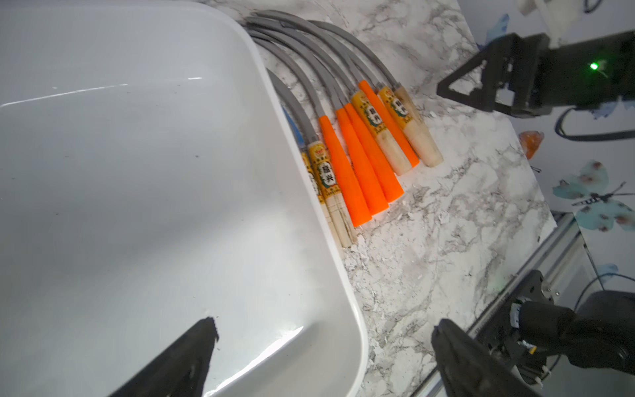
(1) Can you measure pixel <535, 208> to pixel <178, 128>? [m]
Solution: 0.647 m
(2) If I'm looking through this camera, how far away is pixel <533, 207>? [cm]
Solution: 45.9 cm
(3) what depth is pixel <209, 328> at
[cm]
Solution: 9.0 cm
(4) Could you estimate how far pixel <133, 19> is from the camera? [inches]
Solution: 7.1 in
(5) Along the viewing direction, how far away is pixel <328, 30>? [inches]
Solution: 13.4 in
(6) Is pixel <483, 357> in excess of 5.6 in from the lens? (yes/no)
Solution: no
